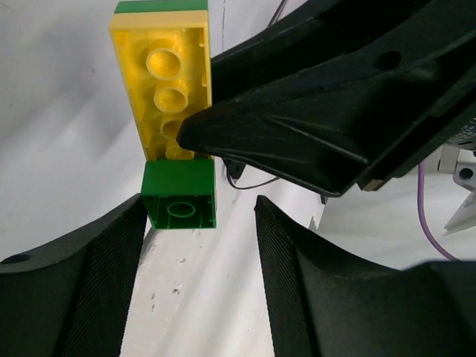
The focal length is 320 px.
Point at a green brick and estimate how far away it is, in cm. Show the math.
Position in the image: (177, 186)
Edges: (142, 195), (214, 193)
Span in the image = sqrt((214 - 142)^2 + (195 - 193)^2) = 72 px
Actual span ≈ 2.9 cm
Distance from the camera = focal length * actual span / span in the image = 320 * 2.9 / 72 = 12.9 cm
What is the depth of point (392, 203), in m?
1.185
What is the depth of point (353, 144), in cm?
12.9
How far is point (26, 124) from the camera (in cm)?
18.7
